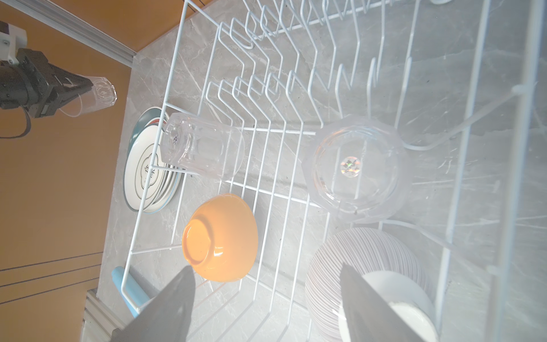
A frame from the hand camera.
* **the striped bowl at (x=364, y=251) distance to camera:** 158 millimeters.
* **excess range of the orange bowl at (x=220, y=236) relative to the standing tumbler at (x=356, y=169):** 106 millimeters.
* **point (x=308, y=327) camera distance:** 225 millimeters.
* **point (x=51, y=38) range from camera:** 528 millimeters.
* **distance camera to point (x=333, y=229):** 234 millimeters.
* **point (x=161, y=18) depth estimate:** 539 millimeters.
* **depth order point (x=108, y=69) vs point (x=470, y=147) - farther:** Point (x=108, y=69).
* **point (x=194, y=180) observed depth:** 389 millimeters.
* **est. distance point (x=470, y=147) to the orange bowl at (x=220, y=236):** 271 millimeters.
